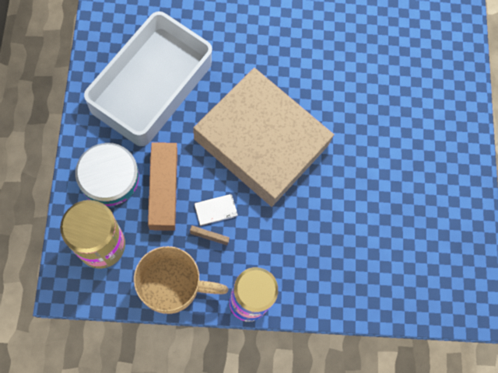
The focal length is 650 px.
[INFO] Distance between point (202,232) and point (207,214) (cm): 3 cm
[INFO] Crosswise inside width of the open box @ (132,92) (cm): 10 cm
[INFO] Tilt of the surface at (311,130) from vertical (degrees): 90°
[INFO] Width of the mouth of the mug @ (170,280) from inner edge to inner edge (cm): 8 cm
